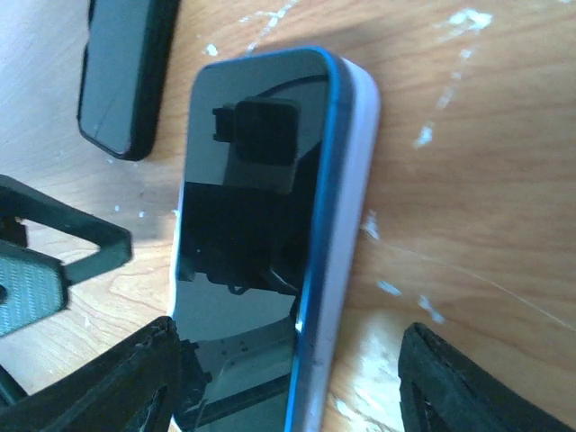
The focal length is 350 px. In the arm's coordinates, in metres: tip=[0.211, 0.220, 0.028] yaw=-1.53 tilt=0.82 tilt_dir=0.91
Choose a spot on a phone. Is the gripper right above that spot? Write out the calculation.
Phone: pixel (283, 121)
Going straight down, the gripper lands at: (300, 331)
Error right in the image ≈ -0.003 m
Error up in the image ≈ 0.058 m
Image right, in the arm's axes = (cos(yaw), sin(yaw)) = (cos(-1.53), sin(-1.53)) = (0.041, -0.999)
Image up, in the arm's axes = (-sin(yaw), cos(yaw)) = (0.999, 0.041)
Move = error right * image right + error up * image up = -0.003 * (0.041, -0.999) + 0.058 * (0.999, 0.041) = (0.058, 0.005) m
Goal = tip + move = (0.211, 0.220) + (0.058, 0.005) = (0.269, 0.225) m
Length of the move = sqrt(0.058^2 + 0.005^2) = 0.058 m
Lined up (within 0.02 m)? 0.058 >= 0.02, so no
